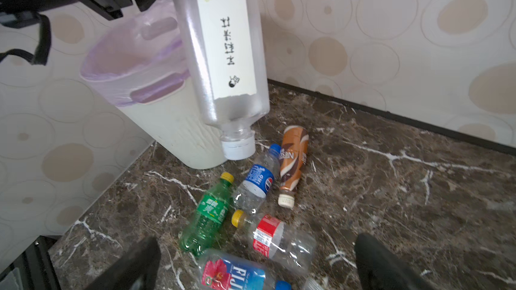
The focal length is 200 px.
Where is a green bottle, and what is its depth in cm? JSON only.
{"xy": [208, 217], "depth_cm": 39.7}
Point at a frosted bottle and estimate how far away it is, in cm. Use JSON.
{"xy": [218, 13], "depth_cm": 13.6}
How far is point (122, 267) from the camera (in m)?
0.07
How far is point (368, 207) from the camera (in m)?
0.39
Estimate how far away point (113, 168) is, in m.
0.64
